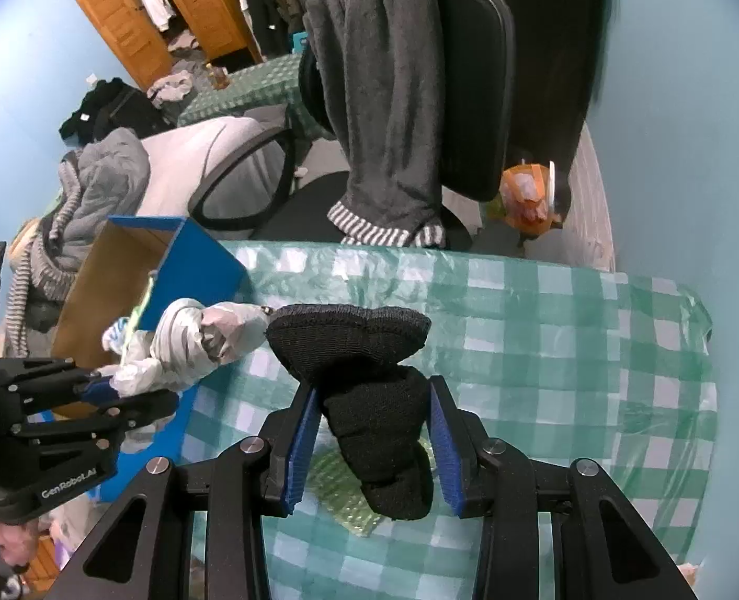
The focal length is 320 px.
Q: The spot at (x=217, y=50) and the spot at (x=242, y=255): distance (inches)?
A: 95.7
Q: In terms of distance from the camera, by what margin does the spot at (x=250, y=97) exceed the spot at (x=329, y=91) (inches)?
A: 32.1
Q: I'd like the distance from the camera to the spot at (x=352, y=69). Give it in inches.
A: 17.8
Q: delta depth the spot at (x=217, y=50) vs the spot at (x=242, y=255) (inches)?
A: 50.6
